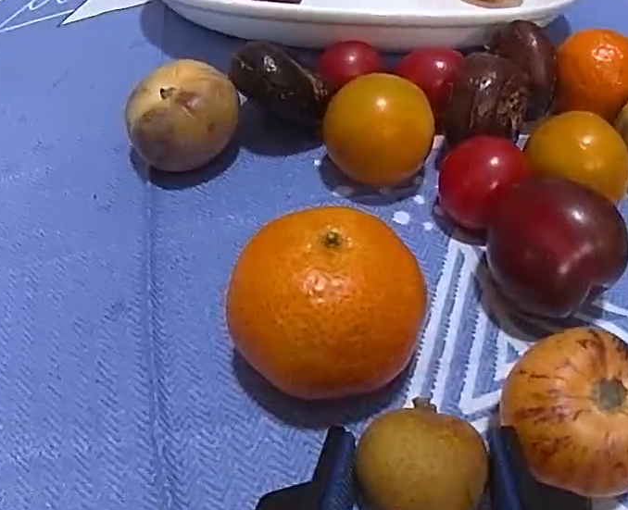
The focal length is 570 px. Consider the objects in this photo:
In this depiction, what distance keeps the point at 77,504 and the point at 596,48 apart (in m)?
0.24

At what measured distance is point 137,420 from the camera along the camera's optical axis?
138 millimetres

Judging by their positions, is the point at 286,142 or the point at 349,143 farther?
the point at 286,142

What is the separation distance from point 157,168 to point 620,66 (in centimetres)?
18.7

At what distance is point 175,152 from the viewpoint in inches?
7.52

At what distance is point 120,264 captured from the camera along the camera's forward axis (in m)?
0.18

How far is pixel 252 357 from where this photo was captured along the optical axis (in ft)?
0.42

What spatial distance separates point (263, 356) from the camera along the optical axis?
12.4 centimetres

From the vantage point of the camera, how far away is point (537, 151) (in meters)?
0.17

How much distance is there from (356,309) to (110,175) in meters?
0.13

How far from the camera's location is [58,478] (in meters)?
0.13

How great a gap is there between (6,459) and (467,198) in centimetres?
15.3

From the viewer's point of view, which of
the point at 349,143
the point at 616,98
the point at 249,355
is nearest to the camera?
the point at 249,355

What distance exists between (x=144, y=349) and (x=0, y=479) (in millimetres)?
56

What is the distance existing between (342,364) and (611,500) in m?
0.07

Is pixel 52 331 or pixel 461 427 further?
pixel 52 331

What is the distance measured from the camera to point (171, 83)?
19.4 centimetres

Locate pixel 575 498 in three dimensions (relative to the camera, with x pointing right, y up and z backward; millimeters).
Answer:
(44, -42, -84)

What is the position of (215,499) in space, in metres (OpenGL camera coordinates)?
(-0.025, -0.056, -0.124)

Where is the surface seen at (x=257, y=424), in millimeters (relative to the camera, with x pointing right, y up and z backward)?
(-15, -42, -138)

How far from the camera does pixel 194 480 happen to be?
127 millimetres

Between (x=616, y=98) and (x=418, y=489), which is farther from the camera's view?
(x=616, y=98)

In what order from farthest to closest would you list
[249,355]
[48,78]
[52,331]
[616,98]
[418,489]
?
[48,78] > [616,98] > [52,331] > [249,355] > [418,489]
